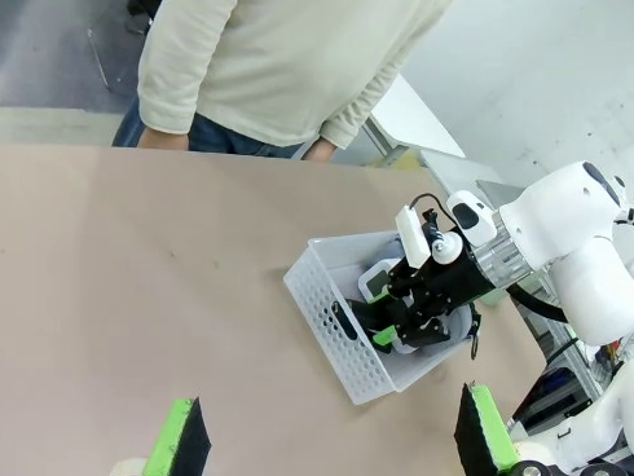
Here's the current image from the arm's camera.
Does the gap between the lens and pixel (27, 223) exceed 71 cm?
No
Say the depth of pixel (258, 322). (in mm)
541 mm
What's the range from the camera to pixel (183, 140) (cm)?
66.2 cm
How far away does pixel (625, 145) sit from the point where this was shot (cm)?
258.7 cm
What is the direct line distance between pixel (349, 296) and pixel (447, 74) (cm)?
243.6 cm
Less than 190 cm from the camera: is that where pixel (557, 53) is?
No
